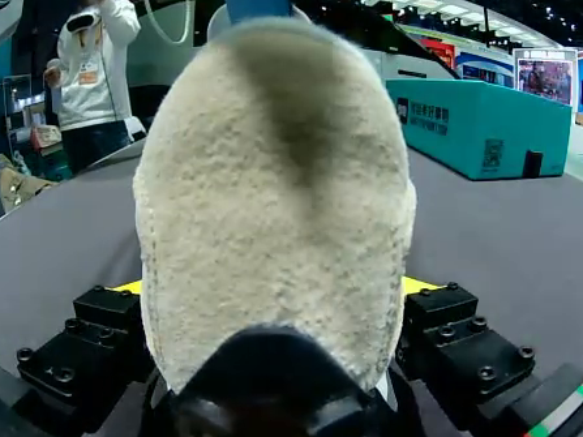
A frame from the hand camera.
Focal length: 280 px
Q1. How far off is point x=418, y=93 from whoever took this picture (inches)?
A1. 17.9

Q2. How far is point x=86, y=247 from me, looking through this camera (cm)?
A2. 18.4

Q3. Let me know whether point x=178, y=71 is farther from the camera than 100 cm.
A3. Yes

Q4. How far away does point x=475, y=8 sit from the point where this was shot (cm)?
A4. 467.8

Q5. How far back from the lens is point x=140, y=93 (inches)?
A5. 82.8

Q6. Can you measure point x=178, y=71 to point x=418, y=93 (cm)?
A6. 229.2

